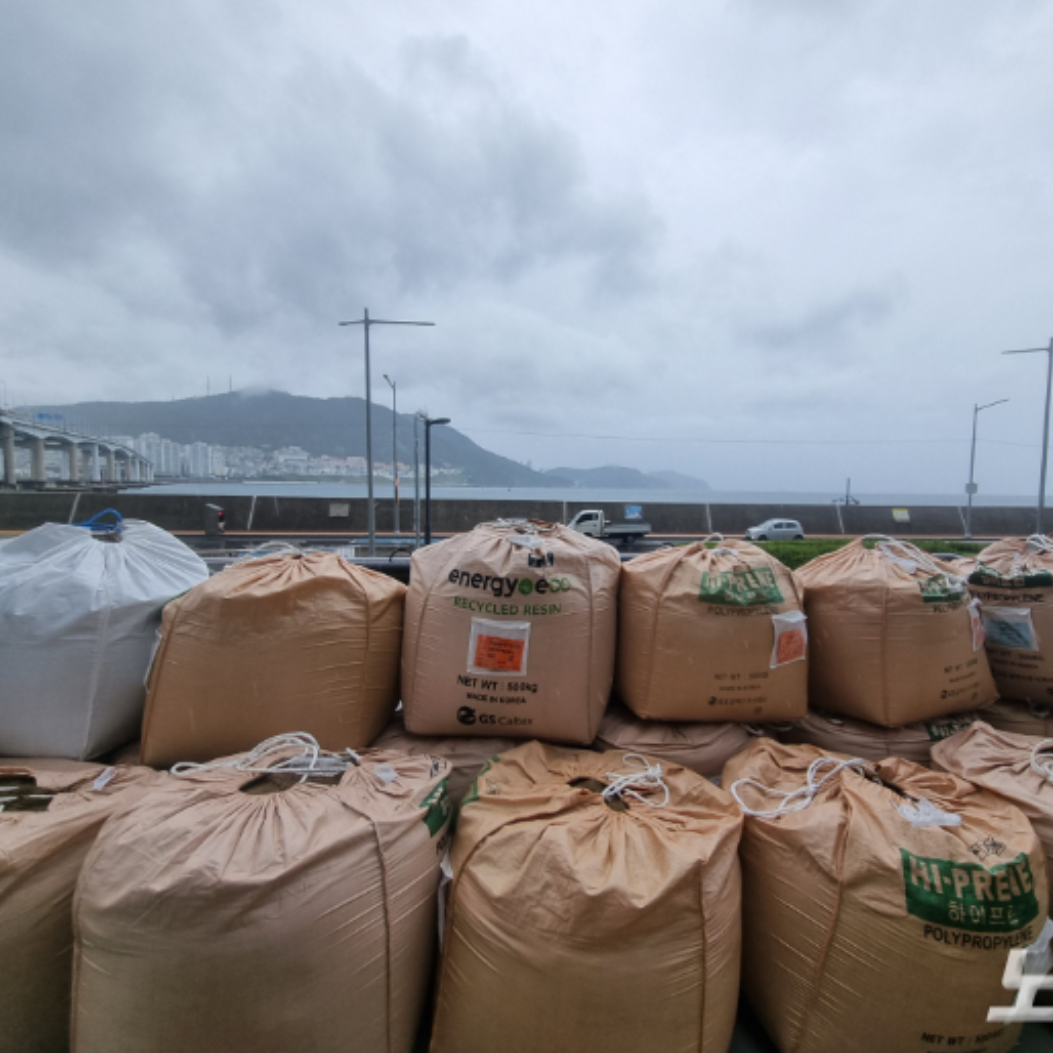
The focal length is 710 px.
- Give the true size of the rope tie near column 289, row 765 along its longest axis. (Unit: centimetres) Don't use digits.
- Fifty-nine centimetres
- Give me the range from the camera to the rope tie near column 289, row 765. (Unit: centimetres) Don't use digits.
- Two hundred nineteen centimetres
- What's the distance from my viewpoint to the stacked sandbag near column 879, row 912? (Unit: centimetres) Don't use digits.
- Two hundred centimetres
